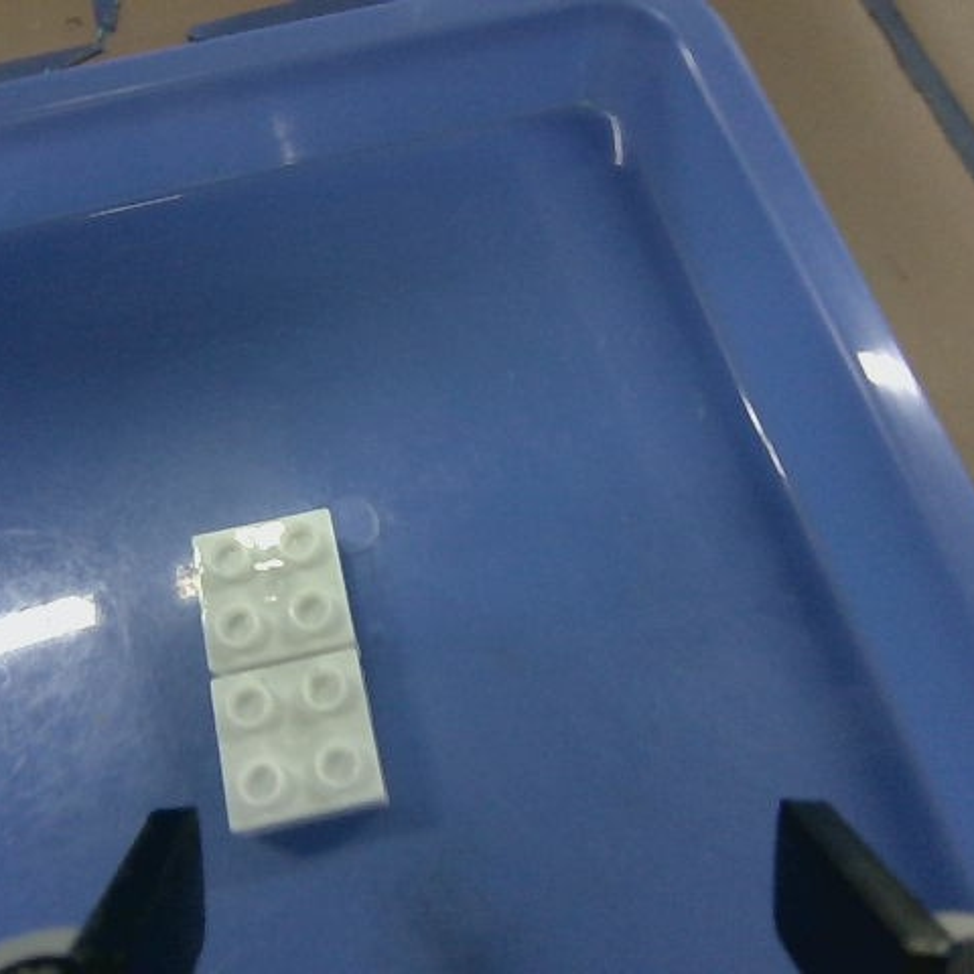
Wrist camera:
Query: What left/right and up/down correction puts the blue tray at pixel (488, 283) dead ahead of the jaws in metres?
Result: 0.008 to the right, 0.102 up
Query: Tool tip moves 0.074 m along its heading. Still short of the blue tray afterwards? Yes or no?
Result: yes
